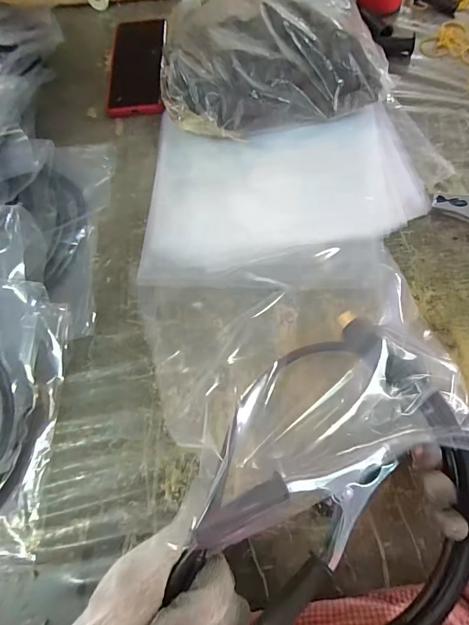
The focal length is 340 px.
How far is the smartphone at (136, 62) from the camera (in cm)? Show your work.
Edges: (138, 21), (134, 115)
Physical size across the line of sight ~ 12.2 cm
Size in pixels = sqrt((138 - 134)**2 + (115 - 21)**2) = 94 px
Depth = focal length * physical size / size in pixels = 340 * 12.2 / 94 = 44.1 cm
